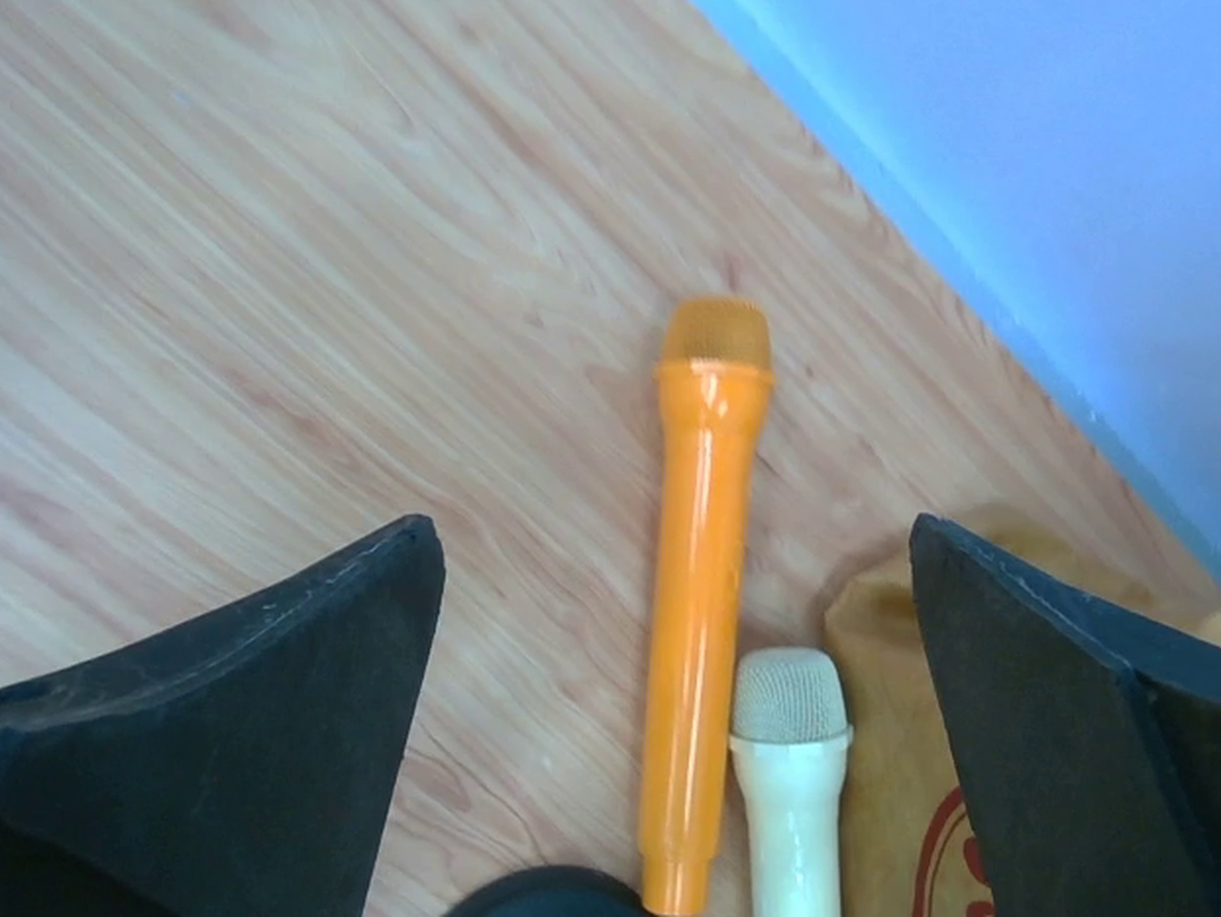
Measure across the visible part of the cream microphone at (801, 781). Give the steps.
True size ≈ 3.9 cm
Edge pixels: (739, 781), (843, 781)
Size in the image = 843 - 739 = 104 px
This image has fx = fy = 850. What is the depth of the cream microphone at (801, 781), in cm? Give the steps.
Depth = focal length · true size / size in the image = 850 · 3.9 / 104 = 31.9 cm
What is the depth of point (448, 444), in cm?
32.1
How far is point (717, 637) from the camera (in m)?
0.320
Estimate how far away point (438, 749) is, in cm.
30.4
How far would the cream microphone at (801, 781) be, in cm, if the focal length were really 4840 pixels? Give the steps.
Depth = focal length · true size / size in the image = 4840 · 3.9 / 104 = 181.5 cm
